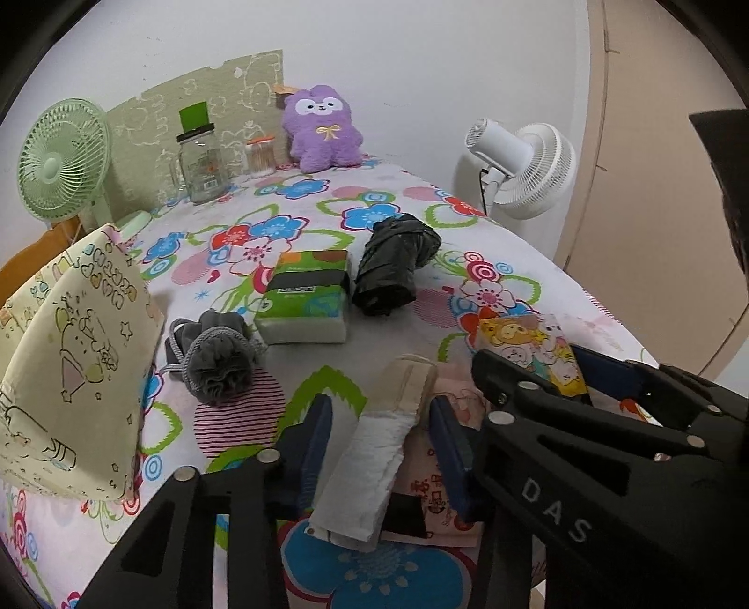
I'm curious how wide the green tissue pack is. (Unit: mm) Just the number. 54
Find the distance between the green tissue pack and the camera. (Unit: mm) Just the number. 165
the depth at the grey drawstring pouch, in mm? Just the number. 126
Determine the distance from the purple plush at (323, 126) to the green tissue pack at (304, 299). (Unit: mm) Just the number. 440
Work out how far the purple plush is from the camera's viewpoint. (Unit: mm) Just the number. 426
